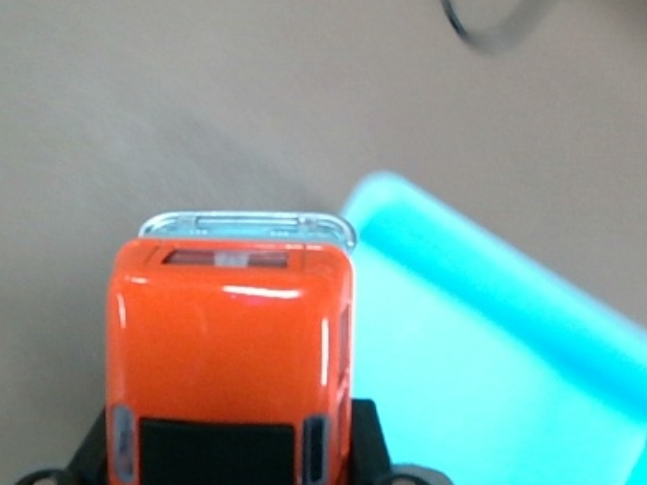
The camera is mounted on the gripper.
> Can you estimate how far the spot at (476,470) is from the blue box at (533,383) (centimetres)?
Around 5.8 cm.
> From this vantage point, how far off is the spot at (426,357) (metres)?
Estimated at 0.357 m.
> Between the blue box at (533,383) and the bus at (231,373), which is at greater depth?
The blue box, by depth.
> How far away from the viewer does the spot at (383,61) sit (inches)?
Somewhere near 14.1 in.
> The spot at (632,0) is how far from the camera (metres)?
The depth is 0.393 m.
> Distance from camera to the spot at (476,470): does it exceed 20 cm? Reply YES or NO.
YES
